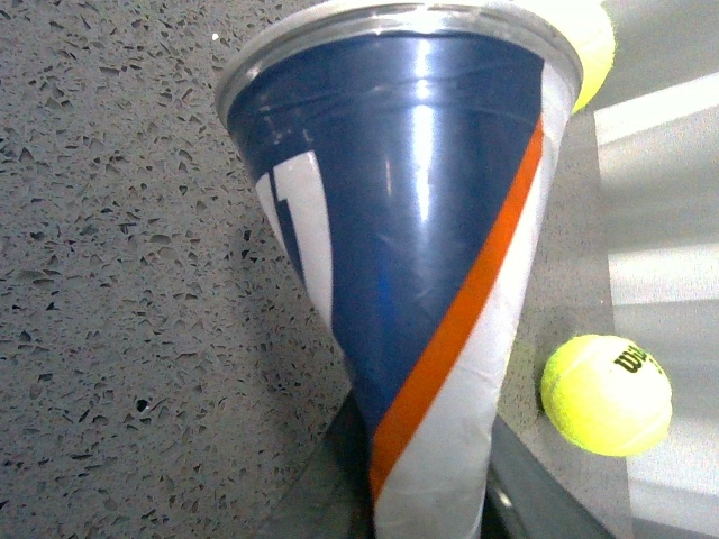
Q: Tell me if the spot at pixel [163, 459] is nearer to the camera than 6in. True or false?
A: true
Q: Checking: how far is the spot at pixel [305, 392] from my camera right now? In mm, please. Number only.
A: 141
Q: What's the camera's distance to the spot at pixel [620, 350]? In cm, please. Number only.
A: 24.8
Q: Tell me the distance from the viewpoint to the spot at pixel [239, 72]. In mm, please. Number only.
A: 67
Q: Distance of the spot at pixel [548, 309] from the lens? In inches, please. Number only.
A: 11.6
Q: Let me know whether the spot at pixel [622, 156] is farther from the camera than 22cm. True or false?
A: true
